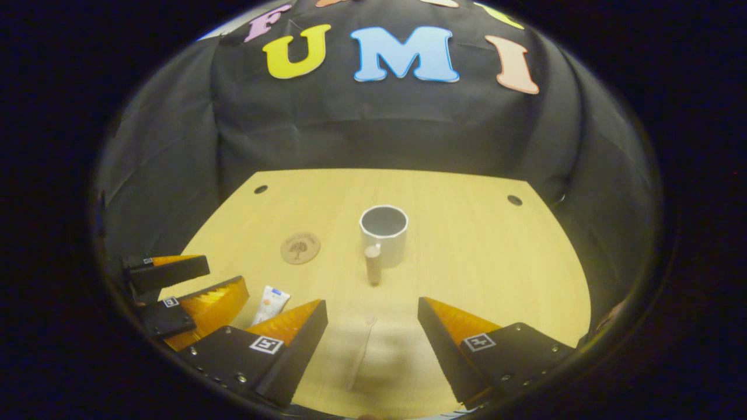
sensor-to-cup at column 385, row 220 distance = 34.7 centimeters
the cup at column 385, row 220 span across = 6.4 centimeters
